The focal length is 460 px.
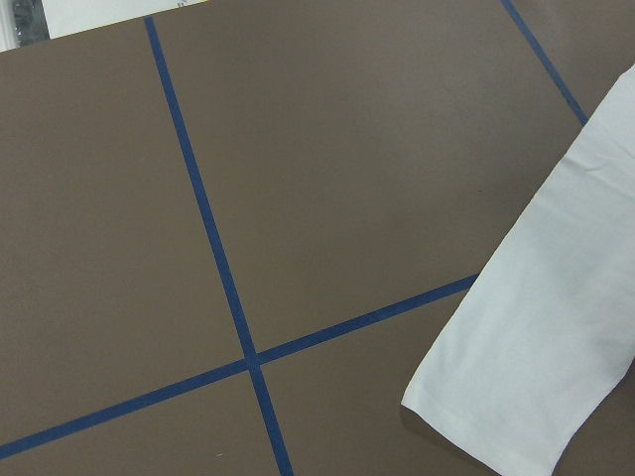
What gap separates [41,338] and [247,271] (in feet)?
0.60

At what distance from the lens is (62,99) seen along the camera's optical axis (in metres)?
0.47

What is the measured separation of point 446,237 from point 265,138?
0.669ft

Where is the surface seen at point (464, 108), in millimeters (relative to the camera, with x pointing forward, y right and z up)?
(487, 155, 139)

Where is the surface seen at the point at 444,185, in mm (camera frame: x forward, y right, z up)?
(455, 124, 54)

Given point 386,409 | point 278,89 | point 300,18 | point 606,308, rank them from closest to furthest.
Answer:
1. point 386,409
2. point 606,308
3. point 278,89
4. point 300,18

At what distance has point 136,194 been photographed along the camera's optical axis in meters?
0.44

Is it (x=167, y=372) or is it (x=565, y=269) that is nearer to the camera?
(x=167, y=372)

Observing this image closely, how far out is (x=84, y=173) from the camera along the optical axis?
0.45 metres

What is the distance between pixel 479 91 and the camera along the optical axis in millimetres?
495

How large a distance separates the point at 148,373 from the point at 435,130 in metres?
0.36

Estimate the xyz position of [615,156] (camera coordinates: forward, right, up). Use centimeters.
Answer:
(47.1, 30.4, 8.7)

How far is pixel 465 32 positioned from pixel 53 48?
45.5 centimetres

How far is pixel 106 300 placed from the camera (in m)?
0.41

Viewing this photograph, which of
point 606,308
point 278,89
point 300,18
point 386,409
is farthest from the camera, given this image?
point 300,18

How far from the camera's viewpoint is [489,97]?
49.2cm

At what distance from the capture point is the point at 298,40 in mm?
511

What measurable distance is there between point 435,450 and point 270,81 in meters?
0.39

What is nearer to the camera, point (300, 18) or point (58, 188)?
point (58, 188)

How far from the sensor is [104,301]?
0.41 metres

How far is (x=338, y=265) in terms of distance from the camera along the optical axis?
423 millimetres

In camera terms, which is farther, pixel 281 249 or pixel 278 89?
pixel 278 89

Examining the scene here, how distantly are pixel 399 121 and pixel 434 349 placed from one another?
0.23 metres
